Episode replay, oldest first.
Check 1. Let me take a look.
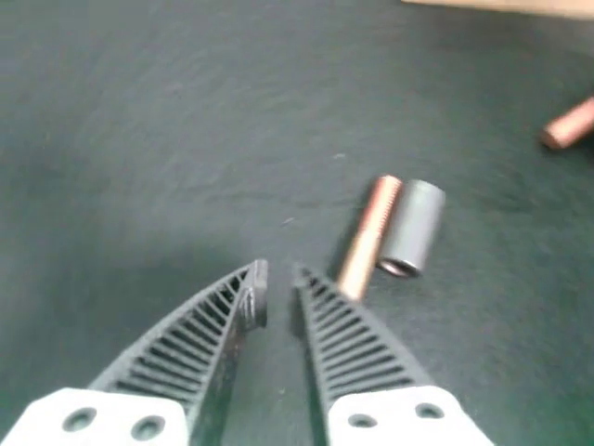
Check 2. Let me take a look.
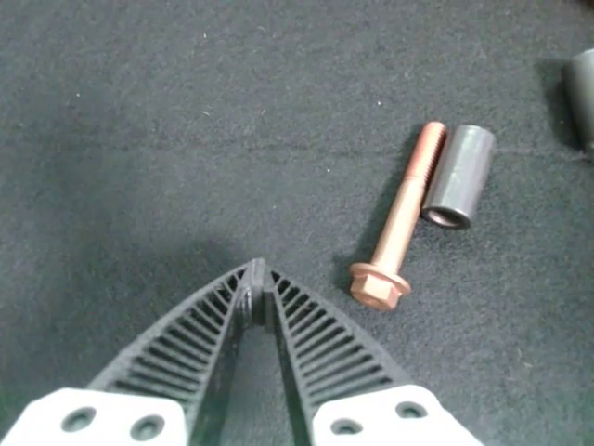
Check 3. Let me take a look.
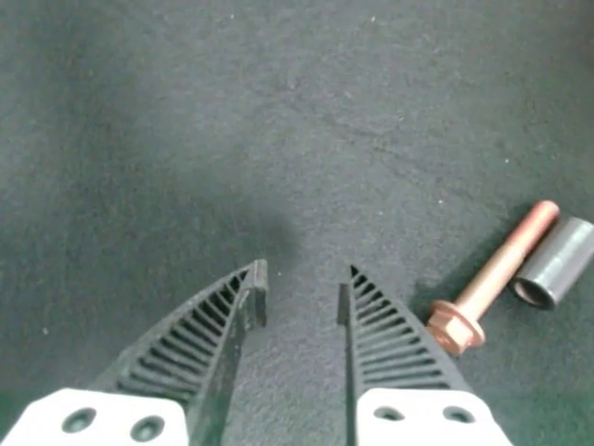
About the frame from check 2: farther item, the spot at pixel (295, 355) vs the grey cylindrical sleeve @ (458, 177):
the grey cylindrical sleeve @ (458, 177)
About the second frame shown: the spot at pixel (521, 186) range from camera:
155 mm
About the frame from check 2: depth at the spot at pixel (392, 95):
173 mm
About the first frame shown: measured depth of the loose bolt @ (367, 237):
159 mm
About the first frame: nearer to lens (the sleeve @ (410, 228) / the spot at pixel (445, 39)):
the sleeve @ (410, 228)
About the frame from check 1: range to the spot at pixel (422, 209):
159 mm
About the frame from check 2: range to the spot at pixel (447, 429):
71 mm
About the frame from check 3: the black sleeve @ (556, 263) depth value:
151 mm
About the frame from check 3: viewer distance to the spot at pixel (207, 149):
166 mm
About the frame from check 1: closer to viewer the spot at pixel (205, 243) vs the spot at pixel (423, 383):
the spot at pixel (423, 383)
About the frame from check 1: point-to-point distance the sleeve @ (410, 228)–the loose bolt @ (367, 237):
16 mm
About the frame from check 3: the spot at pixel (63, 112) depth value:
164 mm
